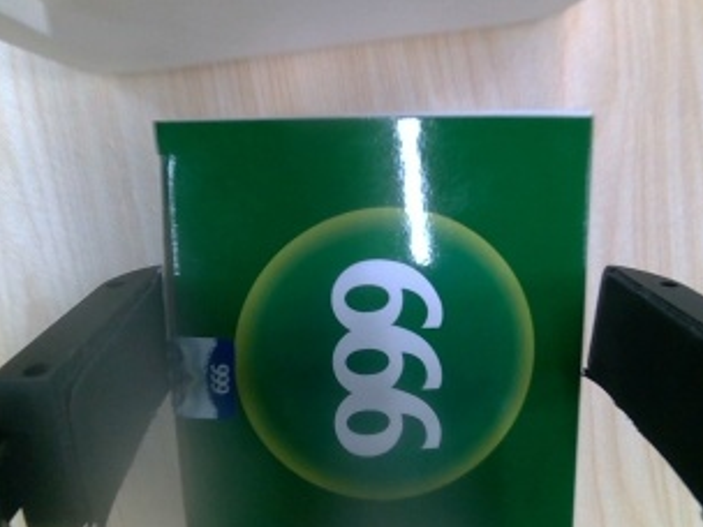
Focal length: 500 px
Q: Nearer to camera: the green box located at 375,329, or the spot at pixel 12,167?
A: green box located at 375,329
